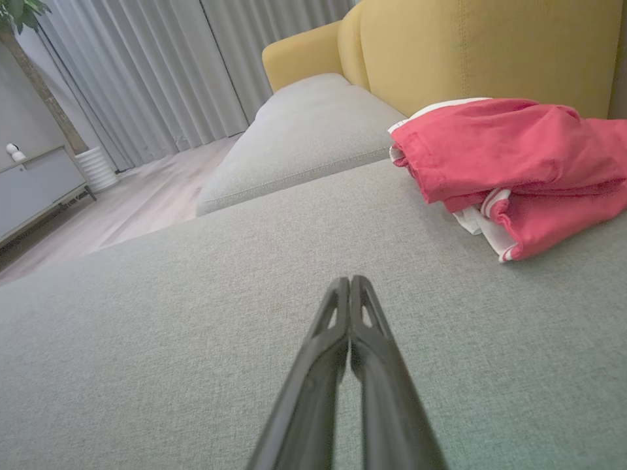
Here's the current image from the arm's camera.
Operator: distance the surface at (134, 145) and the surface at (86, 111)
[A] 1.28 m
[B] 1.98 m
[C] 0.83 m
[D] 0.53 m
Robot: D
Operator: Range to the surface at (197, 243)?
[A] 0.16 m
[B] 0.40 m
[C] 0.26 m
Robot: B
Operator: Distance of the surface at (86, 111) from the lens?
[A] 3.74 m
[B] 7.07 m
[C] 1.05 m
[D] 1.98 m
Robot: A
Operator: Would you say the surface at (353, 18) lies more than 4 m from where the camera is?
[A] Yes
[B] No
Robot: B
